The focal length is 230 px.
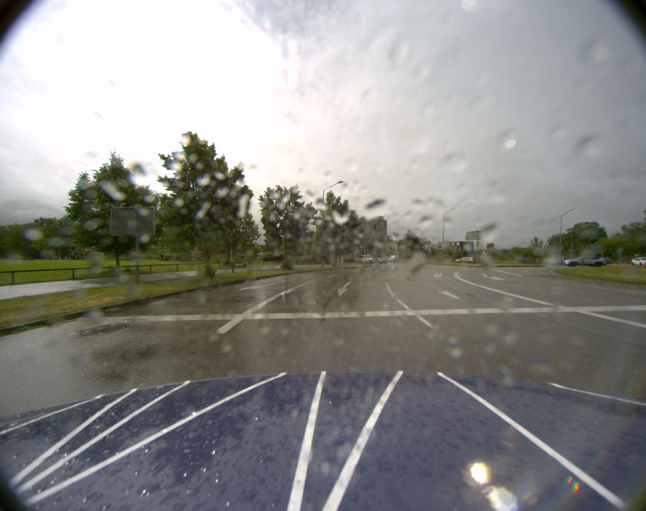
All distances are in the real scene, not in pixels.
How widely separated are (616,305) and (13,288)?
24.1 m

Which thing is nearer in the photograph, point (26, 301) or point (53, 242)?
point (26, 301)

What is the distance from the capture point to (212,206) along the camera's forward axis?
14065 mm

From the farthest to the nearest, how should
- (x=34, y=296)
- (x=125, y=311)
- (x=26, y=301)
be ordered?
1. (x=34, y=296)
2. (x=26, y=301)
3. (x=125, y=311)

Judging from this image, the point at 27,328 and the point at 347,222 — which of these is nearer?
the point at 27,328

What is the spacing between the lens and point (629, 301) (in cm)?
787

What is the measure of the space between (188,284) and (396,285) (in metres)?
11.7

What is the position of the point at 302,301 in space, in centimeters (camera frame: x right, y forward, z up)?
(-80, 817, -156)

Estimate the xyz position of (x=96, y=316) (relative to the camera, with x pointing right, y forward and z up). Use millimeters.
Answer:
(-6405, 6382, -1629)

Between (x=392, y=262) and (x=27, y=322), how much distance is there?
5757cm

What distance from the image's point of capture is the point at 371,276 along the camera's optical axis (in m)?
18.4

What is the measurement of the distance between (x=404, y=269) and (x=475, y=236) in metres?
12.4

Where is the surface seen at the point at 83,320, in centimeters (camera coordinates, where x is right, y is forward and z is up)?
(-642, 606, -165)

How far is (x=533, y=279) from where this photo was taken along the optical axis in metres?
15.0

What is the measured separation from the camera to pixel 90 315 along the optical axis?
6239 millimetres

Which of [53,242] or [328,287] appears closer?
[328,287]

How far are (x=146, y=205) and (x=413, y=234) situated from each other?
232 feet

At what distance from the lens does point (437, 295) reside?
932 centimetres

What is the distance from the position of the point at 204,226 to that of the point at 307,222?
32.2ft

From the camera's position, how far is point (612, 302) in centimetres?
766

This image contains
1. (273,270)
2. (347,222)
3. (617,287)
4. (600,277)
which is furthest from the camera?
(347,222)

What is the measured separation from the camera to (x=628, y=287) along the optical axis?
10105mm

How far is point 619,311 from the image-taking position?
6.60m
